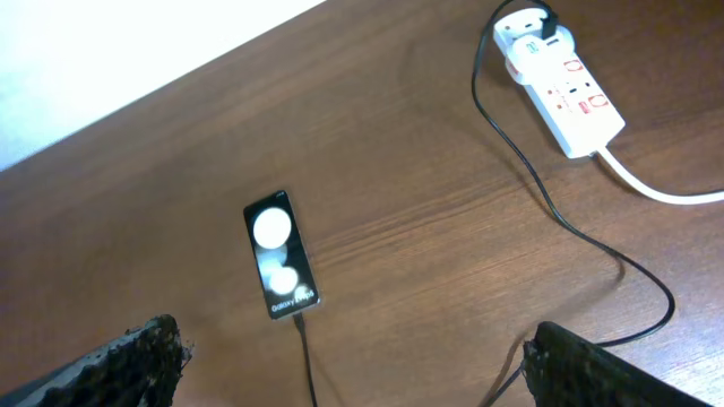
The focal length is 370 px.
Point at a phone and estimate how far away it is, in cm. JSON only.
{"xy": [277, 247], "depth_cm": 49.5}
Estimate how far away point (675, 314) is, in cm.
36.3
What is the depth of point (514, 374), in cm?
38.2
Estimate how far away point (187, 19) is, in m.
0.561
